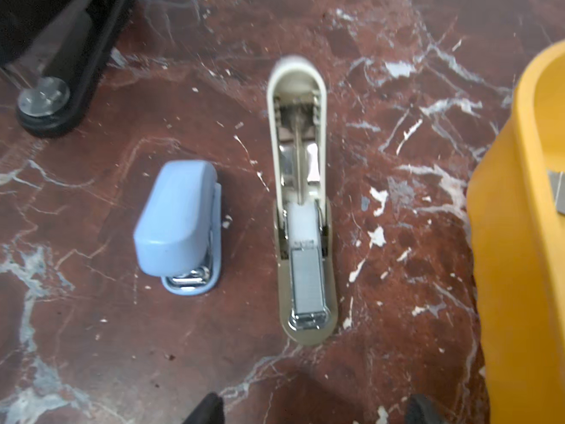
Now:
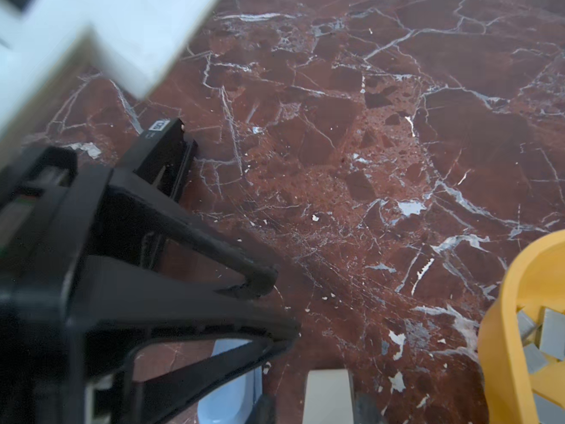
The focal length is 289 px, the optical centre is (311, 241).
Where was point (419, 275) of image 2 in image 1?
[406, 135]
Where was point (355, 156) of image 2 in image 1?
[339, 12]
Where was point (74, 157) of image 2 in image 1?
moved
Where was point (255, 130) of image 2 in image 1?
out of view
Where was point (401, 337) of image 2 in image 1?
[383, 194]
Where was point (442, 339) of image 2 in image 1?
[427, 197]
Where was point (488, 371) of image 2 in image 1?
[479, 213]
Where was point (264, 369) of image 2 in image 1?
[224, 222]
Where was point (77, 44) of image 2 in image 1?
moved
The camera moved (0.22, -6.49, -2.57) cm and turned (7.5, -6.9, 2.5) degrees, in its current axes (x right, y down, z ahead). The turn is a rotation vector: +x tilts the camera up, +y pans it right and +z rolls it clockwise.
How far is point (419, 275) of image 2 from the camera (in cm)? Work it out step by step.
Match in image 1: (406, 135)
Lens distortion: small, but non-square pixels can throw off triangulation
Depth ≈ 20.8 cm
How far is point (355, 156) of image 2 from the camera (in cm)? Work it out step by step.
Match in image 1: (339, 12)
Lens distortion: small, but non-square pixels can throw off triangulation
Depth ≈ 26.9 cm
